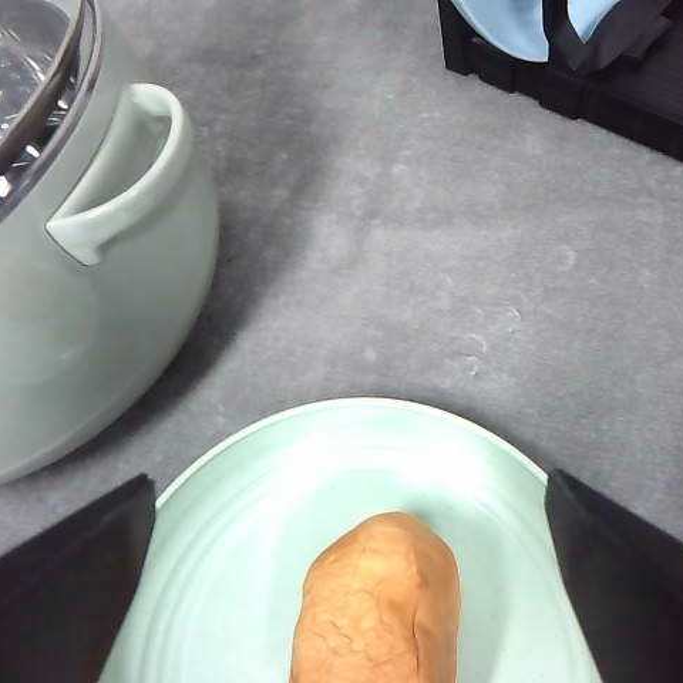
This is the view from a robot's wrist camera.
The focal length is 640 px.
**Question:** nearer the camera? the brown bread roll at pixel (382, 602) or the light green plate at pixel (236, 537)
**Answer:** the brown bread roll

